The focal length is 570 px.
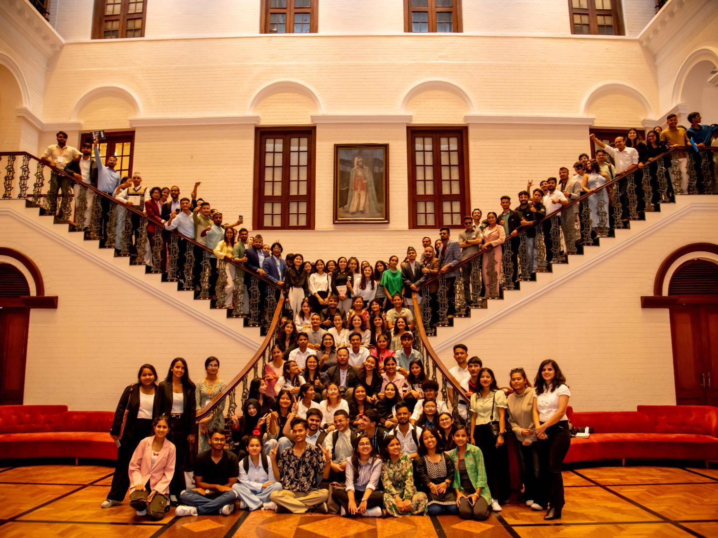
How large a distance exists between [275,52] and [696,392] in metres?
10.2

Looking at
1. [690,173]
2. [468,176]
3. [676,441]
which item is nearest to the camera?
[676,441]

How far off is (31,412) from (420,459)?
5.92 m

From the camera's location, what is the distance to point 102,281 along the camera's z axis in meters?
9.06

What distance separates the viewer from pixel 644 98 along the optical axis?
12060 millimetres

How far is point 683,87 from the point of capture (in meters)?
11.4

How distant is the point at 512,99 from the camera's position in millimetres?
11905

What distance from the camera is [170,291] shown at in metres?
8.85

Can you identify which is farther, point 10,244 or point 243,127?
point 243,127

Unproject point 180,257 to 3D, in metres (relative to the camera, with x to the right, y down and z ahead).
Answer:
(-2.81, -0.18, 8.94)

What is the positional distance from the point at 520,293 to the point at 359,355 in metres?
2.84

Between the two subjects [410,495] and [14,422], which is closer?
[410,495]

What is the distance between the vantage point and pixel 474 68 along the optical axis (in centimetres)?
1205

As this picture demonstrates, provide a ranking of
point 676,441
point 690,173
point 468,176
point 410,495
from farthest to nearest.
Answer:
1. point 468,176
2. point 690,173
3. point 676,441
4. point 410,495

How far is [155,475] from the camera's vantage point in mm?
5598

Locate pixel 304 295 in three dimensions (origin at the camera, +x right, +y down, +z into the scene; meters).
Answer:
(-0.87, 0.42, 8.98)

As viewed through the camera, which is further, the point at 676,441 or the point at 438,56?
the point at 438,56

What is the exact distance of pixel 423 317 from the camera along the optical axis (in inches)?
334

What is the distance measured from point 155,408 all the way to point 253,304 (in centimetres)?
307

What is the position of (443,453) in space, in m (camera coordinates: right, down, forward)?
(0.84, 1.84, 5.64)

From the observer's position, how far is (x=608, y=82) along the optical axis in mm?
12052

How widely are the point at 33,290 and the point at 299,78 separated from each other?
260 inches

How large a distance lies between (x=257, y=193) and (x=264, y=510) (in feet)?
24.3
